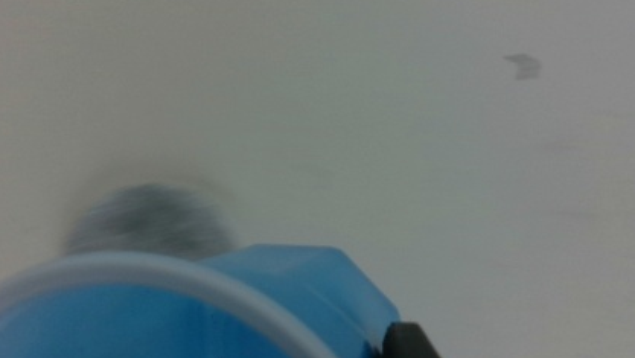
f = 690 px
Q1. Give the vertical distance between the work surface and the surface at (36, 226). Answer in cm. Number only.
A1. 0.0

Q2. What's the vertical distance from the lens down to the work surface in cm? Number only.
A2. 30.6

